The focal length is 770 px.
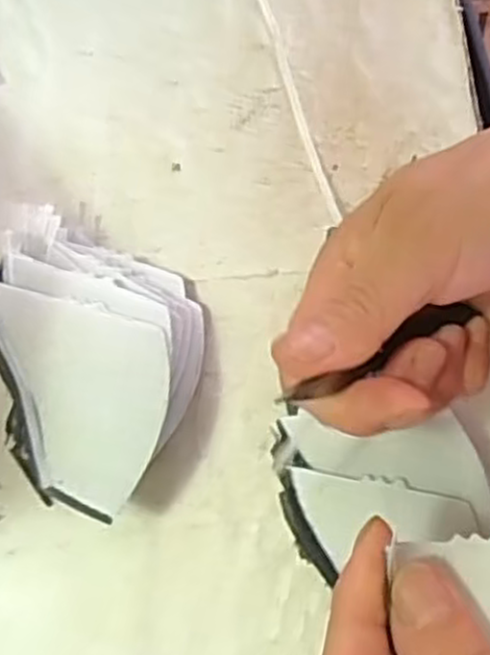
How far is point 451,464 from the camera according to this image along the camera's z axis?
29.8 centimetres

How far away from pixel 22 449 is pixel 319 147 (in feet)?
0.61

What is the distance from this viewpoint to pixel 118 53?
38.2cm

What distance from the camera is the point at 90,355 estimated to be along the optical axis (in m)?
0.30

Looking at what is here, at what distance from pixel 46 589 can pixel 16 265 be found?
0.437 feet

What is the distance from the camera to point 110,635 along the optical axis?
33.7 cm

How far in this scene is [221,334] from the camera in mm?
354

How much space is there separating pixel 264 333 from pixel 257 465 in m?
0.06

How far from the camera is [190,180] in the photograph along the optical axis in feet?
1.20

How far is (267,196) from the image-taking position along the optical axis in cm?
36.1

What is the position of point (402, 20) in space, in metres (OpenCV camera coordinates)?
(0.080, -0.157, 0.370)

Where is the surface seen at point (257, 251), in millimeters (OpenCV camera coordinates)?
(6, -36, 357)

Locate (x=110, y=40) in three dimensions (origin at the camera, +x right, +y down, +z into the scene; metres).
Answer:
(-0.069, -0.147, 0.384)

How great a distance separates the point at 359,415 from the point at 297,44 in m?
0.23

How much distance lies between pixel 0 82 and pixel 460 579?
312mm

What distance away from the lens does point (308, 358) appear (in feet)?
0.70

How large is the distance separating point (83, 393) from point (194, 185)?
0.12 meters

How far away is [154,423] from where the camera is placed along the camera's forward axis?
30.8 cm
